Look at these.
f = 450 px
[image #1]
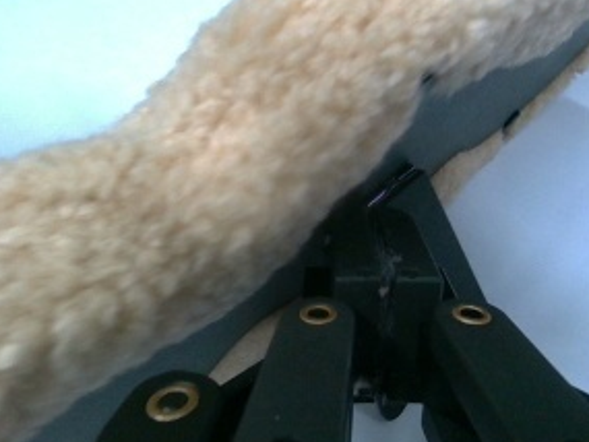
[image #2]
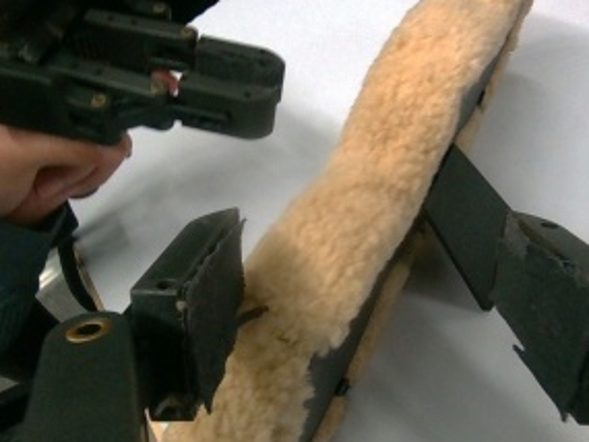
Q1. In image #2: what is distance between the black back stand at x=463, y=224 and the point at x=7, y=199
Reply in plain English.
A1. 228 millimeters

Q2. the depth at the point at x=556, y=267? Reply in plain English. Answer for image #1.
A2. 155 millimeters from the camera.

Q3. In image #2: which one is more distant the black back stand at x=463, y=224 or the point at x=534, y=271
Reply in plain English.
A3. The black back stand at x=463, y=224 is the farther one.

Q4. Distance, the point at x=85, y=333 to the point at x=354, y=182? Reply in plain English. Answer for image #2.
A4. Around 73 millimeters.

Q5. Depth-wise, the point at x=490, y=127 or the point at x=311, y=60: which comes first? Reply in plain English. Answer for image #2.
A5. The point at x=490, y=127.

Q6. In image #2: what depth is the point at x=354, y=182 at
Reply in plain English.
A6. 118 millimeters, roughly.

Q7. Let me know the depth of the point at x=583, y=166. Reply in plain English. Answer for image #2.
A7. It's 225 millimeters away.

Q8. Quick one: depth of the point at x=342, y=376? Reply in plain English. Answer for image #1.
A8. The camera is 58 millimeters from the point at x=342, y=376.

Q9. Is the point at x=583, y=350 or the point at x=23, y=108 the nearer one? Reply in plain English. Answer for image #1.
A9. The point at x=583, y=350 is the nearer one.

